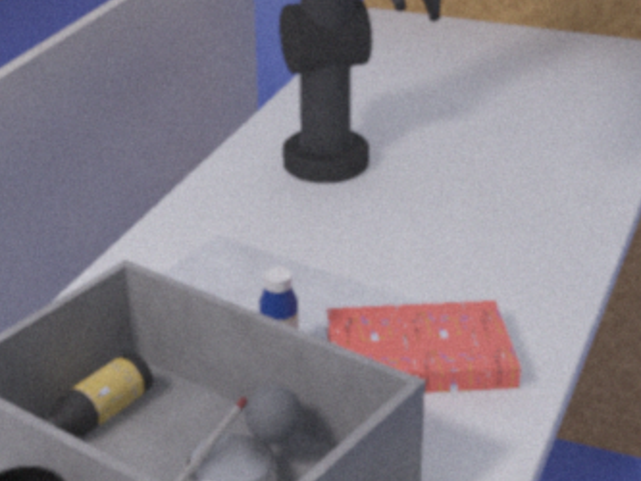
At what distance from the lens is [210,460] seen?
1.195 metres

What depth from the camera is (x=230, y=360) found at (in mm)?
1309

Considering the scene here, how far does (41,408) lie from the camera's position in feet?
4.278

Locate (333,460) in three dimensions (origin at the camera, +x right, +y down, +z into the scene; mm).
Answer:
(11, 186, 1068)

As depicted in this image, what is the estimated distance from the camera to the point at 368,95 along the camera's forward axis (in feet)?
6.722

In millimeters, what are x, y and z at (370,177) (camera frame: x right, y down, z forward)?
(71, -88, 1792)

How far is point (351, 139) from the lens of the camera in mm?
1811

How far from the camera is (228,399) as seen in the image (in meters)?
1.337

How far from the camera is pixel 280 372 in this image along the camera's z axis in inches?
49.95

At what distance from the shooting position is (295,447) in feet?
4.157

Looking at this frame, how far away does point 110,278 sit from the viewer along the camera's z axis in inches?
52.55

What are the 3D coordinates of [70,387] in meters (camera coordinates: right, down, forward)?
(-0.265, 0.156, 1.332)
